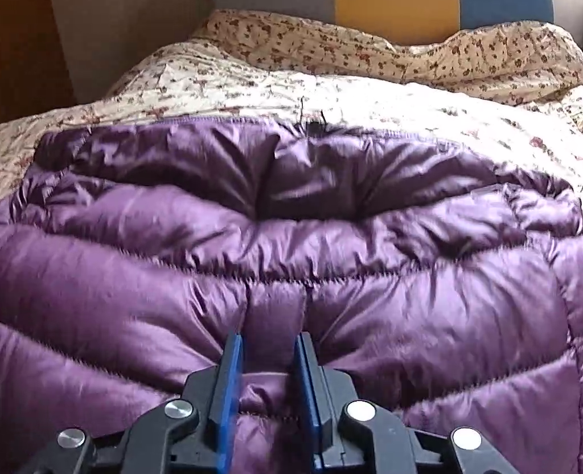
How long would a straight line from the surface at (370,99) to the surface at (313,239) be? Roughly is fine. About 0.33m.
What is the distance between the surface at (265,189) and the surface at (390,325), measured point to point? Roughly is fine. About 0.11m.
Q: distance between the surface at (216,74) and the surface at (124,56)? Roughly is fine. About 0.98m.
how far away is the surface at (253,183) from the camera in this shot
Roughly is fine. About 0.20m.
